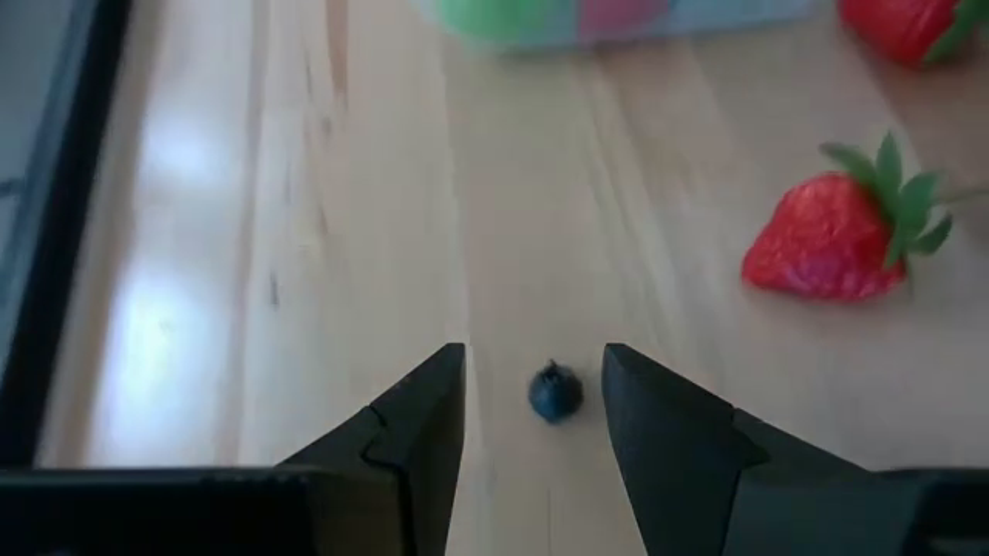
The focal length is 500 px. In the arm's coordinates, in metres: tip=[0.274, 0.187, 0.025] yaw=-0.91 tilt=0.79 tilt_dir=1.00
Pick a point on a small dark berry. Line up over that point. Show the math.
Small dark berry: pixel (555, 393)
Going straight down, the gripper lands at: (572, 393)
Error right in the picture ≈ -0.004 m
Error up in the picture ≈ -0.001 m
Picture right, in the arm's axes = (cos(yaw), sin(yaw)) = (cos(-0.91), sin(-0.91)) = (0.614, -0.790)
Picture up, in the arm's axes = (-sin(yaw), cos(yaw)) = (0.790, 0.614)
Move = error right × picture right + error up × picture up = -0.004 × (0.614, -0.790) + (-0.001) × (0.790, 0.614) = (-0.003, 0.003) m
Goal = tip + move = (0.274, 0.187) + (-0.003, 0.003) = (0.271, 0.190) m
Distance to move = √((-0.003)² + 0.003²) = 0.004 m
Lined up before moving (within 0.02 m)? 0.004 < 0.02, so yes
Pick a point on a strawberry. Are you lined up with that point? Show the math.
Strawberry: pixel (829, 246)
Going straight down, the gripper lands at: (572, 393)
Error right in the picture ≈ 0.065 m
Error up in the picture ≈ 0.027 m
Picture right, in the arm's axes = (cos(yaw), sin(yaw)) = (cos(-0.91), sin(-0.91)) = (0.614, -0.790)
Picture up, in the arm's axes = (-sin(yaw), cos(yaw)) = (0.790, 0.614)
Move = error right × picture right + error up × picture up = 0.065 × (0.614, -0.790) + 0.027 × (0.790, 0.614) = (0.061, -0.035) m
Goal = tip + move = (0.274, 0.187) + (0.061, -0.035) = (0.335, 0.152) m
Distance to move = √(0.061² + (-0.035)²) = 0.070 m
Lined up (within 0.02 m)? 0.070 ≥ 0.02, so no
